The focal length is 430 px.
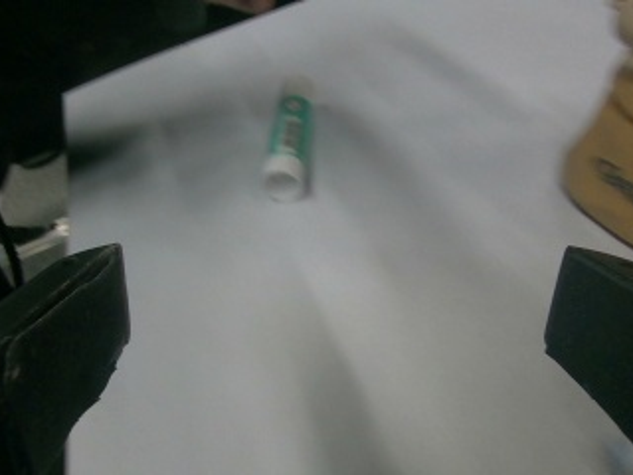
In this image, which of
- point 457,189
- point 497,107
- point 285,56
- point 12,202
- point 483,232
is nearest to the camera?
point 483,232

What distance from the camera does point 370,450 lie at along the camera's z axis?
16.4 centimetres

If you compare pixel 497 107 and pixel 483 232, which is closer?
pixel 483 232

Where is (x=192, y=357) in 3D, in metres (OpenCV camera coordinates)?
(-0.059, 0.057, 0.201)

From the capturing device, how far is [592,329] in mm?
81

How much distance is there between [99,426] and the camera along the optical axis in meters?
0.187

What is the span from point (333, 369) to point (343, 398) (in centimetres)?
1.3

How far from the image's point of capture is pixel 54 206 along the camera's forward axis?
1.270 metres

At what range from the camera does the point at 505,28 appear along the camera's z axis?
33.2 centimetres

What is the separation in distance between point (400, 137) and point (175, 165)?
0.505ft

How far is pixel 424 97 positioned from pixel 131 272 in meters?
0.219

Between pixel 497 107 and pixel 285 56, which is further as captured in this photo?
pixel 285 56

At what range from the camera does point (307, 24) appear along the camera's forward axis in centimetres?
39.7

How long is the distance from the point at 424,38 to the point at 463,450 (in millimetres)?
301

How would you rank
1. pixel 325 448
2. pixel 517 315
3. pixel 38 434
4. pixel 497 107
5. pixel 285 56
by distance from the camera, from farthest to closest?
pixel 285 56, pixel 497 107, pixel 517 315, pixel 325 448, pixel 38 434

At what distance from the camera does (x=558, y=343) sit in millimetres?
90

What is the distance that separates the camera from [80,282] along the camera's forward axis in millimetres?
71

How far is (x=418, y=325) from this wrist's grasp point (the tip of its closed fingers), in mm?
96

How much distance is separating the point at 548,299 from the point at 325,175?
136 mm

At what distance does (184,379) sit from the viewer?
7.66 inches

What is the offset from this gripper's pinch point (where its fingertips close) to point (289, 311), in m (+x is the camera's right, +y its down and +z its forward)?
(-0.016, 0.029, 0.095)

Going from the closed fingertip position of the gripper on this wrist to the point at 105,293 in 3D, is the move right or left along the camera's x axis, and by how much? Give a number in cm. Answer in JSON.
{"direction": "left", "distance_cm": 4.1}

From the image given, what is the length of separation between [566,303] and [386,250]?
135 mm

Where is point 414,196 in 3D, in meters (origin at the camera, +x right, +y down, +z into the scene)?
(0.053, -0.022, 0.240)

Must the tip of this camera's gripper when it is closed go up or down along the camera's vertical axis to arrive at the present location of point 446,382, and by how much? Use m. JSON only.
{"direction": "down", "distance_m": 0.052}

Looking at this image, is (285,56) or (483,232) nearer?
(483,232)

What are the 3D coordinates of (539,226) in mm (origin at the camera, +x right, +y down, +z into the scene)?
(108, -5, 215)
